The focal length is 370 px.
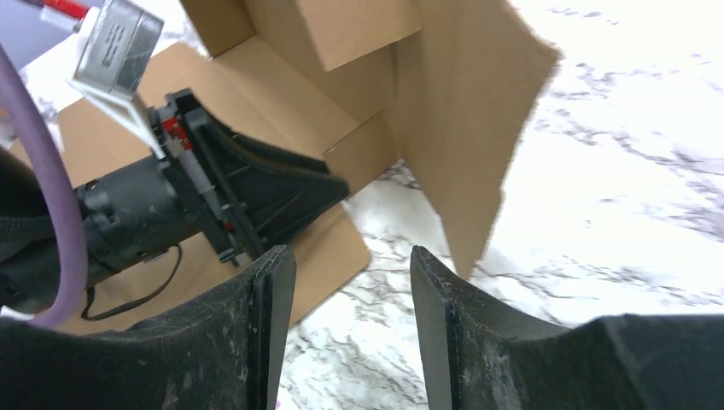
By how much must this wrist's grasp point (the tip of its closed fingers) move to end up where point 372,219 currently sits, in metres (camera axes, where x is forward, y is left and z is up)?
(0.135, -0.012, 0.009)

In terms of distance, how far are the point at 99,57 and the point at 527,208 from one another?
26.7cm

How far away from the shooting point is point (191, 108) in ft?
0.770

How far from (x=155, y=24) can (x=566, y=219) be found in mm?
271

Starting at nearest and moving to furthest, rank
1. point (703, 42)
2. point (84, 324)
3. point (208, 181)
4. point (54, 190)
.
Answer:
point (54, 190), point (208, 181), point (84, 324), point (703, 42)

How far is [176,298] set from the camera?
27.4cm

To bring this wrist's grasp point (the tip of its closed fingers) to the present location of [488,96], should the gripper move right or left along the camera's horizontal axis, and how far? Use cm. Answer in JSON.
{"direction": "right", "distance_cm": 4.9}

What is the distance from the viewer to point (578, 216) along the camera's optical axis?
25.9cm

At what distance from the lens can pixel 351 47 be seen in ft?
0.516

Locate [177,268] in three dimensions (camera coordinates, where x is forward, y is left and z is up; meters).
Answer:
(0.285, 0.145, -0.047)

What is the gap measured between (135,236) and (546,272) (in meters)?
0.256

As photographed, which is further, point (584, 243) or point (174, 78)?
point (174, 78)

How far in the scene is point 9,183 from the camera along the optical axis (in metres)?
0.160

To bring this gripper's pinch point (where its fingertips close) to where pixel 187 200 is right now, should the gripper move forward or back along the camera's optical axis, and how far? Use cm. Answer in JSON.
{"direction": "forward", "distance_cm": 5.9}

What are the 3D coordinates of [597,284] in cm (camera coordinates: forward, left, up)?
(23.6, -15.0, -4.9)

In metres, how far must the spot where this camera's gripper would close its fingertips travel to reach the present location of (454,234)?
0.100

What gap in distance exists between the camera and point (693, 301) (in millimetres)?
222

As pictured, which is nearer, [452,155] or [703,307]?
[452,155]

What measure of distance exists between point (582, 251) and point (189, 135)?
0.257 metres

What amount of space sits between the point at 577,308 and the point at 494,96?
6.74 inches

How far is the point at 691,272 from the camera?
0.230m

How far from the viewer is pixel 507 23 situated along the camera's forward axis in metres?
0.105

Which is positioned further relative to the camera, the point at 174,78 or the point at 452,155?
the point at 174,78

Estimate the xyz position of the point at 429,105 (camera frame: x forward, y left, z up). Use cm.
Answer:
(19.6, -3.4, 5.4)

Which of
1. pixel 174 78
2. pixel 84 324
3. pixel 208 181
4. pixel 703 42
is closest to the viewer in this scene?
pixel 208 181

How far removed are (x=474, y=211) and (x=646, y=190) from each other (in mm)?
168

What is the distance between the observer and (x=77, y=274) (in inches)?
6.32
